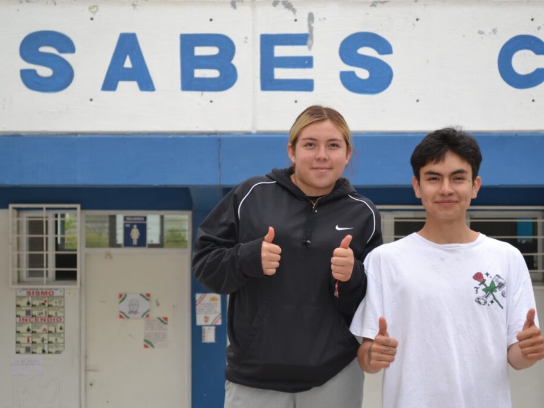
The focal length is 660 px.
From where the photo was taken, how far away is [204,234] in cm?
264

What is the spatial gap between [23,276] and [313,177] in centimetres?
433

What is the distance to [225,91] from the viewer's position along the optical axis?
4.95 m

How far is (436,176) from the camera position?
254 cm

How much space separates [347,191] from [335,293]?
18.1 inches

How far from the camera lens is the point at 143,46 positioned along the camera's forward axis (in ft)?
16.2

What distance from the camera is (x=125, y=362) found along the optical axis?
6.07 m

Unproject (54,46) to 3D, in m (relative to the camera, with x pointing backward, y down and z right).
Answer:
(-4.98, -1.18, -1.64)

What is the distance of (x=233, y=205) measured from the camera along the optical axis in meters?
2.67

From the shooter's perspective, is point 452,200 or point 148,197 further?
point 148,197

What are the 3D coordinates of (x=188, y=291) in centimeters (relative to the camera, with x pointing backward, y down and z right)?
(-605, 80, -77)

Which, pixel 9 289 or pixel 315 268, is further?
pixel 9 289

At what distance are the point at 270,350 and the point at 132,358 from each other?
3892mm

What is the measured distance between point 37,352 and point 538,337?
4.96 m

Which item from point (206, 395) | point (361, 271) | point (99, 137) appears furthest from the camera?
point (206, 395)

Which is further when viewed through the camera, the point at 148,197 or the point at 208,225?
the point at 148,197

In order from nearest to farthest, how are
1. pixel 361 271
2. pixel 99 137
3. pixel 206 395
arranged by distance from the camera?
pixel 361 271, pixel 99 137, pixel 206 395

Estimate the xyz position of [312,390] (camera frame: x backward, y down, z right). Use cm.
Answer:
(-255, 73, 16)

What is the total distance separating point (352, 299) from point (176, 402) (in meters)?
4.02

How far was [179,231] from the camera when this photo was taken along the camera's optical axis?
20.0ft

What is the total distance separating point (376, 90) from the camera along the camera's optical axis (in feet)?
16.2

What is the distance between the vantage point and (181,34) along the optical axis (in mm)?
4945

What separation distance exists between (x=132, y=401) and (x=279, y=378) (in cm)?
395
